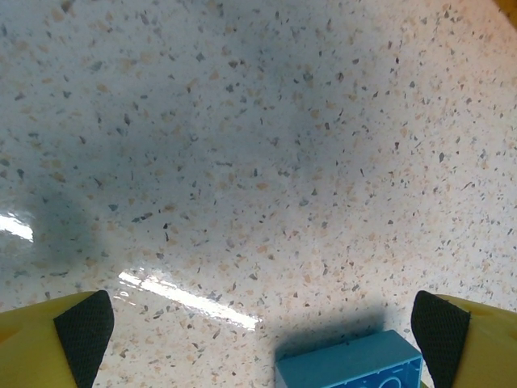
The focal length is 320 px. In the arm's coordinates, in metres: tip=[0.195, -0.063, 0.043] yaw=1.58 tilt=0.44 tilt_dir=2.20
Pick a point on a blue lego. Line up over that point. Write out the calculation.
Blue lego: at (381, 360)
Spot straight below the gripper: (232, 261)
Error right in the image ≈ 0.061 m
Error up in the image ≈ -0.047 m
Image right, in the arm's axes = (cos(yaw), sin(yaw)) = (cos(1.58), sin(1.58)) = (-0.009, 1.000)
Image up, in the arm's axes = (-sin(yaw), cos(yaw)) = (-1.000, -0.009)
Move = error right × image right + error up × image up = 0.061 × (-0.009, 1.000) + (-0.047) × (-1.000, -0.009) = (0.046, 0.061) m
Target = tip + move = (0.195, -0.063) + (0.046, 0.061) = (0.241, -0.002) m
Length of the move = √(0.046² + 0.061²) = 0.076 m
Lined up before moving (within 0.02 m)? 0.076 ≥ 0.02, so no
